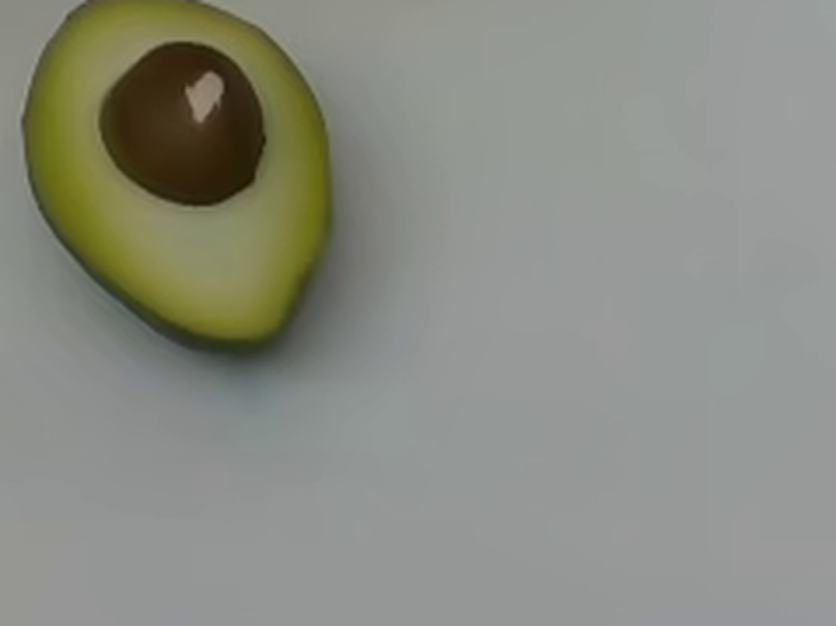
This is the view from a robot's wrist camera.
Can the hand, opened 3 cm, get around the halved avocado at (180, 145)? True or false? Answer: false
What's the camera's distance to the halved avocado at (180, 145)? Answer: 44.1 cm
